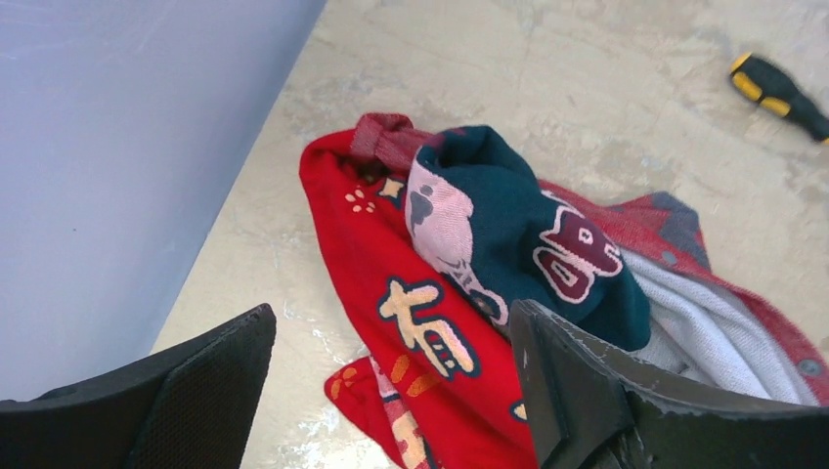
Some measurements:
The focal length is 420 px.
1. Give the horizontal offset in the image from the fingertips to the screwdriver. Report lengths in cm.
right 30.5 cm
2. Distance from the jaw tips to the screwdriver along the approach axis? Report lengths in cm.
roughly 25.7 cm
